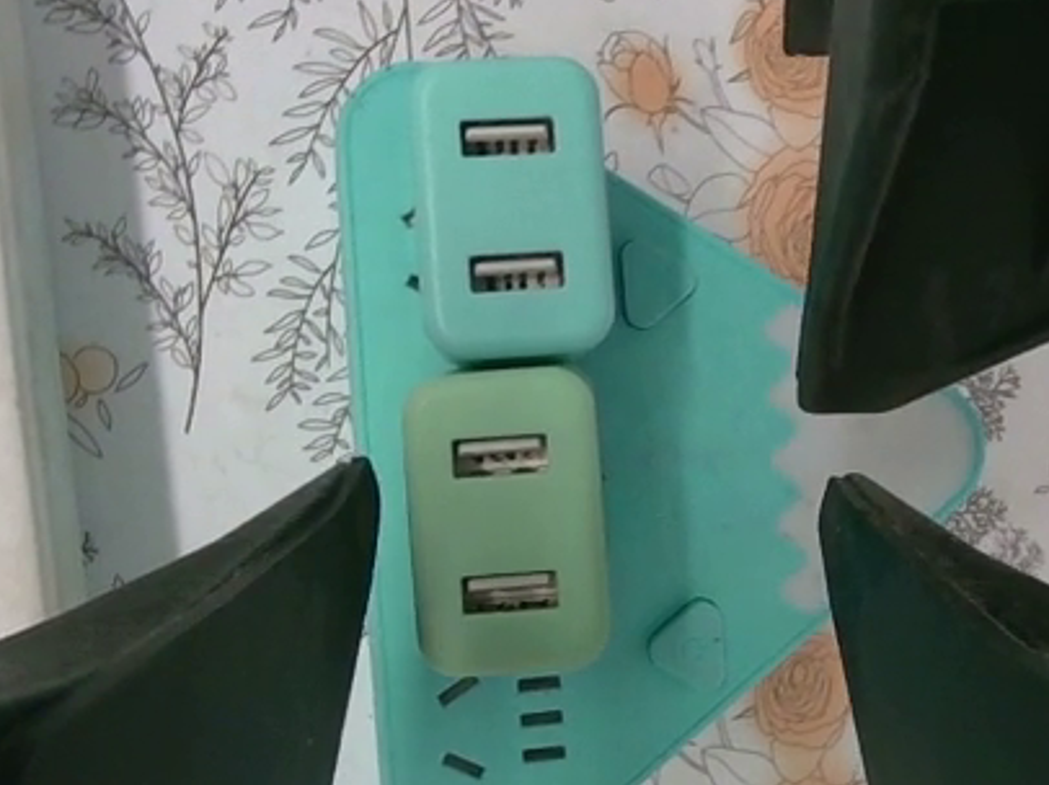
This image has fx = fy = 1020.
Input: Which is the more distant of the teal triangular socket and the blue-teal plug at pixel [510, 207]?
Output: teal triangular socket
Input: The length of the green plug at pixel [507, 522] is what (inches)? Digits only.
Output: 1.6
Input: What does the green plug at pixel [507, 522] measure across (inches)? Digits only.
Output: 1.0
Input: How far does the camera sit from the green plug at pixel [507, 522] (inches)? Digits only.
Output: 5.2
